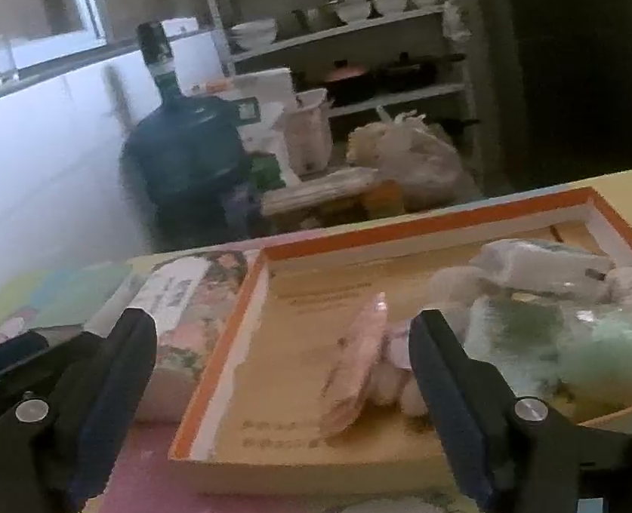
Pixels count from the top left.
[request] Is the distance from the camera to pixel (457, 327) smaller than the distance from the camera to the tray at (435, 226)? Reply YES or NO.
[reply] YES
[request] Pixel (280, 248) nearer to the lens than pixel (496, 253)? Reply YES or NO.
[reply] NO
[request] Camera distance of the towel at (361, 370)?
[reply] 24.5 cm
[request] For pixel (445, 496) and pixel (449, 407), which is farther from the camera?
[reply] pixel (445, 496)
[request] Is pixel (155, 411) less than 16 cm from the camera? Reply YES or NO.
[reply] NO
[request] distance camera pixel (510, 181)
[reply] 207.7 cm
